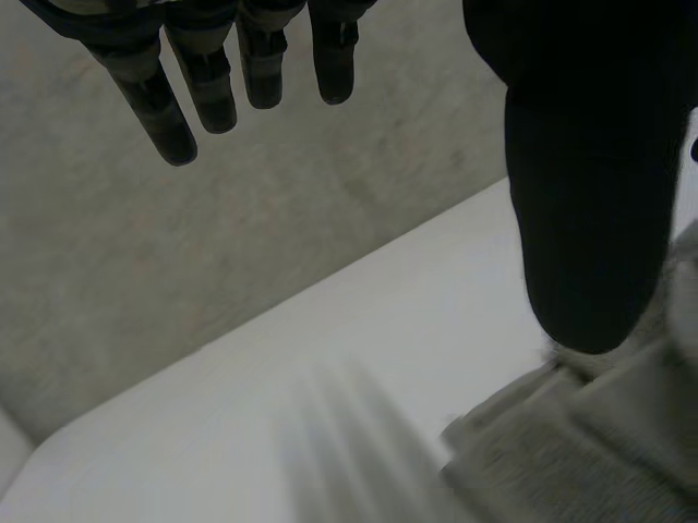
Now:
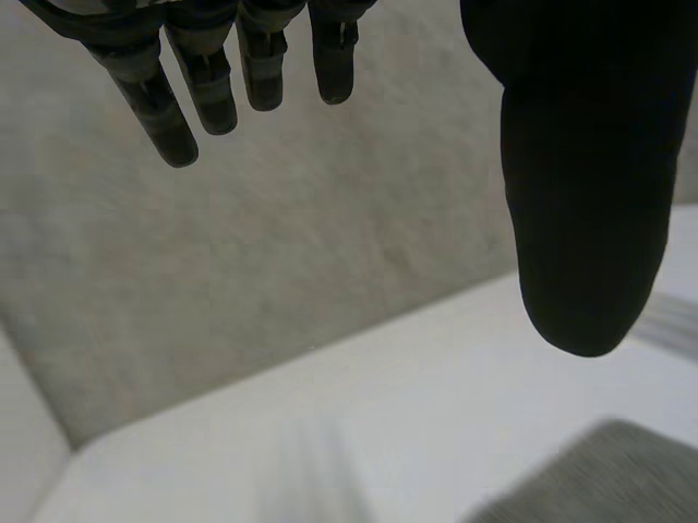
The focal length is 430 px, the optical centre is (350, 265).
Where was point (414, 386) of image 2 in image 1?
[393, 309]
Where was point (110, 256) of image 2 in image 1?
[36, 225]
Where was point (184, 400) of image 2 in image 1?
[151, 374]
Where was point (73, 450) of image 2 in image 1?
[33, 447]
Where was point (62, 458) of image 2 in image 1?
[20, 455]
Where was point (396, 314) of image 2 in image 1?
[367, 250]
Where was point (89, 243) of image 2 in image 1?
[8, 213]
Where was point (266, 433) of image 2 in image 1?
[238, 385]
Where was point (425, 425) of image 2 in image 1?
[408, 341]
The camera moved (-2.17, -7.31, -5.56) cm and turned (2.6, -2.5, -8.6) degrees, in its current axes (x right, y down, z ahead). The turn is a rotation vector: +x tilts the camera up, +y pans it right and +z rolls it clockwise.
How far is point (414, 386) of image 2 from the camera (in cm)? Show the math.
Match in image 1: (393, 309)
Lens distortion: small
Without the rotation = (393, 309) rotated by (-2.6, 2.5, 8.6) degrees = (404, 336)
Shift in y = 336 − 386 = -50 px
Pixels from centre = 336 − 265 = 71 px
Depth = (focal length × move down − pixels from centre × move ahead) ÷ shift = (430 × (-7.31) − 71 × (-5.56)) ÷ (-50) = (-3143.3 − (-394.76)) ÷ (-50) = -2748.54 ÷ (-50) = 55.0 cm
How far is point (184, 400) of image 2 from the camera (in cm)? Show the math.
Match in image 1: (151, 374)
Lens distortion: small
Without the rotation = (151, 374) rotated by (-2.6, 2.5, 8.6) degrees = (156, 363)
Shift in y = 363 − 400 = -37 px
Pixels from centre = 363 − 265 = 98 px
Depth = (focal length × move down − pixels from centre × move ahead) ÷ shift = (430 × (-7.31) − 98 × (-5.56)) ÷ (-37) = (-3143.3 − (-544.88)) ÷ (-37) = -2598.42 ÷ (-37) = 70.2 cm
